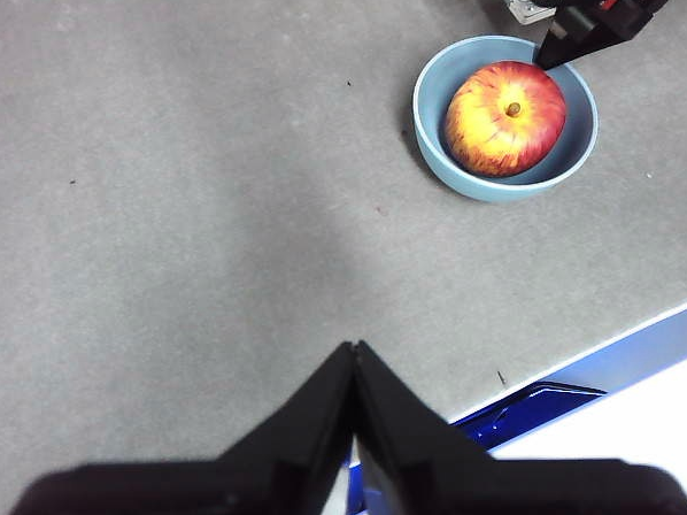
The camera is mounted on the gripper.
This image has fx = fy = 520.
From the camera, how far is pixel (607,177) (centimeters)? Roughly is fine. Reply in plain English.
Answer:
About 38cm.
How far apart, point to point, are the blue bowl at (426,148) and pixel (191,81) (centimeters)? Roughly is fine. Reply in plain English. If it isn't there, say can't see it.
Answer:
Best guess: 20cm.
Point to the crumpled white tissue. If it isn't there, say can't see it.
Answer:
can't see it
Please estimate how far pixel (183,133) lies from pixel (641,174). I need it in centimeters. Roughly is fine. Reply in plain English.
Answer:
34cm or so.
